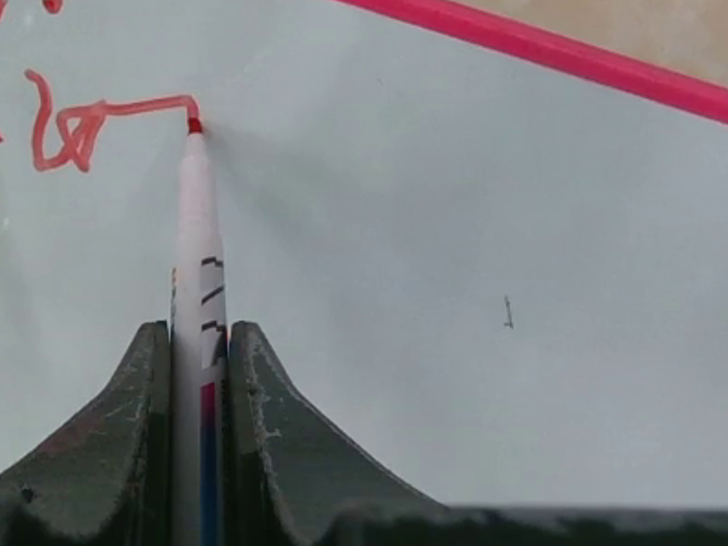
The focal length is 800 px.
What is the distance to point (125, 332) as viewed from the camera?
0.757 feet

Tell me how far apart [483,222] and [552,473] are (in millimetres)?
106

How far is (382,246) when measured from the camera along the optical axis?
0.211 metres

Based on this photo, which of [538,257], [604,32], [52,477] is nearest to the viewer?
[52,477]

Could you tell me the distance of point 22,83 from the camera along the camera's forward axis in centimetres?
17.9

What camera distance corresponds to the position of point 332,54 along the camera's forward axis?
0.572ft

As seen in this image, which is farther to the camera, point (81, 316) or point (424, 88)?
point (81, 316)

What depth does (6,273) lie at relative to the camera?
219 millimetres

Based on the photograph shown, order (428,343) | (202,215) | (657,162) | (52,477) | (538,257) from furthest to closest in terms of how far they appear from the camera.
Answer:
(428,343), (538,257), (657,162), (202,215), (52,477)

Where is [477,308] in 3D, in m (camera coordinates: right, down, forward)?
(0.030, 0.009, 0.226)

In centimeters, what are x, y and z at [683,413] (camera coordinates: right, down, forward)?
(9.1, 4.0, 25.2)

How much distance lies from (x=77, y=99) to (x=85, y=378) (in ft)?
0.333

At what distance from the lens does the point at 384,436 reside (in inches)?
10.31

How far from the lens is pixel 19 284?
0.726 ft

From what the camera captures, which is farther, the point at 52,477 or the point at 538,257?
the point at 538,257

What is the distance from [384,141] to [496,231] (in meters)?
0.039

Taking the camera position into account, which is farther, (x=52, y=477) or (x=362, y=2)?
(x=362, y=2)

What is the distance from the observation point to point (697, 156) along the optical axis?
192 mm

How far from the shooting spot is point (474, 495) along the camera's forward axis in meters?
0.277

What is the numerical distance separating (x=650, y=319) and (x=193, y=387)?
0.151 metres

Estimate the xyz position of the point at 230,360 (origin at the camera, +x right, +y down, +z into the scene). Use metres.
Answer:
(-0.020, 0.013, 0.118)

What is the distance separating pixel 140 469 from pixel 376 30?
120 mm

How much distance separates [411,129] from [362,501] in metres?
0.127
